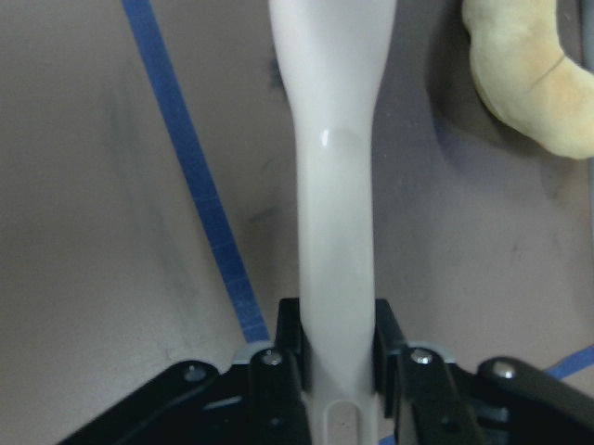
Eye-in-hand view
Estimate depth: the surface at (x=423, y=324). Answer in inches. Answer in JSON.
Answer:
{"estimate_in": 7.6}
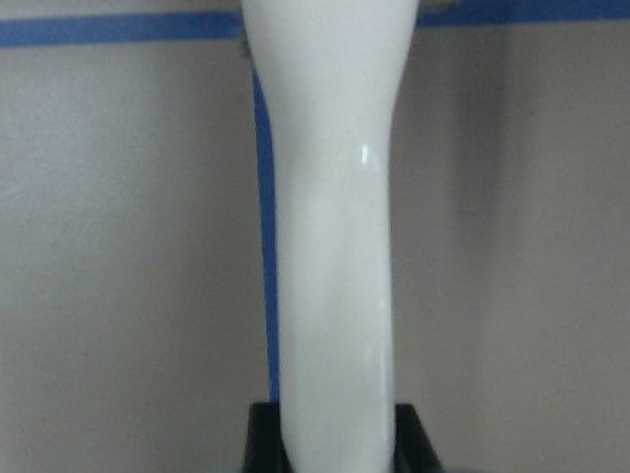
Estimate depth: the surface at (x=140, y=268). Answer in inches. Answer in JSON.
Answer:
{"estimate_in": 10.8}
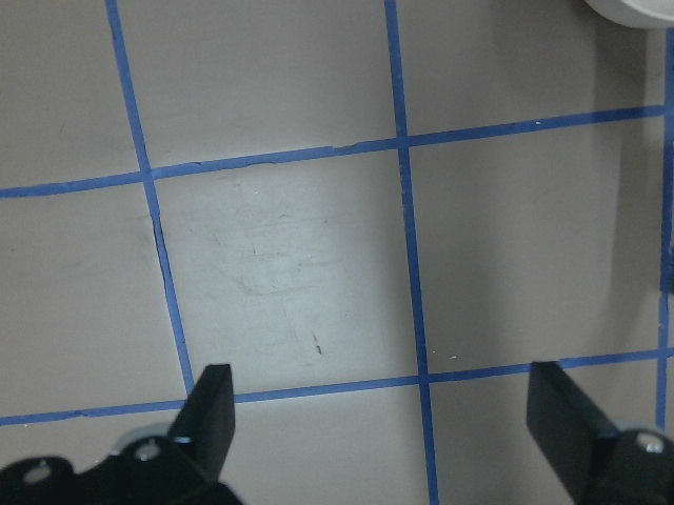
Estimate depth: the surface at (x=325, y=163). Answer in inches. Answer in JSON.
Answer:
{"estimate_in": 17.9}
